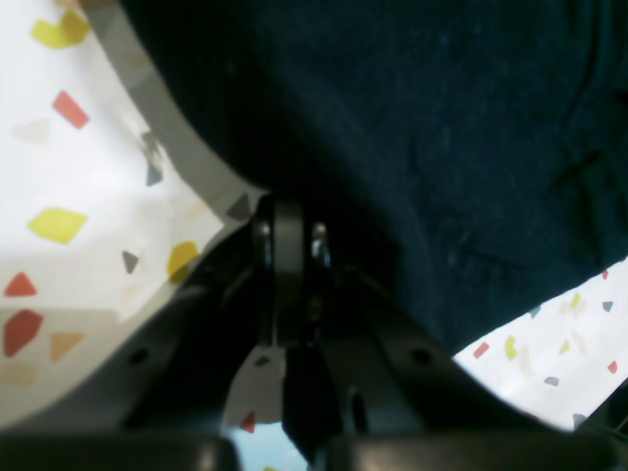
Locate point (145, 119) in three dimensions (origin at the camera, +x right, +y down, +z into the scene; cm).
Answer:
(-4.6, -3.2, 9.3)

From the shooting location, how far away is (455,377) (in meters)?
0.063

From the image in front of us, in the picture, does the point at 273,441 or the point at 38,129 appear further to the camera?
the point at 273,441

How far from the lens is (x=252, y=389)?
0.112 m

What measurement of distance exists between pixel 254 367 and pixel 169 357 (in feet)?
0.176

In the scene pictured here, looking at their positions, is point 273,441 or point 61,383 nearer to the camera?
point 61,383

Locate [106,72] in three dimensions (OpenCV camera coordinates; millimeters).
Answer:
(-53, -42, 87)

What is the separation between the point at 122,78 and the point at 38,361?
0.077 meters

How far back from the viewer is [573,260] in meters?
0.181

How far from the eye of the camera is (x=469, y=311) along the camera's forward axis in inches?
5.99

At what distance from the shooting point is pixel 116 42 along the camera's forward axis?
0.286 ft

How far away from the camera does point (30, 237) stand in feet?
0.271

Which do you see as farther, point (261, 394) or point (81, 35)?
point (261, 394)

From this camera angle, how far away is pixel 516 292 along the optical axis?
163 mm

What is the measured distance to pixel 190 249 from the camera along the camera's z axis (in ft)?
0.335

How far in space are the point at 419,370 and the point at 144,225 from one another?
3.05 inches

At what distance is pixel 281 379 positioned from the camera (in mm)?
116

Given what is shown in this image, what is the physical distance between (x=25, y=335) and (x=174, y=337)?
0.162 feet

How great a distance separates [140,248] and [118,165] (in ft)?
0.076

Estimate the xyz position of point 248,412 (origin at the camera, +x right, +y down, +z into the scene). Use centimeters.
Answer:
(-2.1, 5.7, 11.3)

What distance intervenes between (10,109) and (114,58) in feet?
0.090
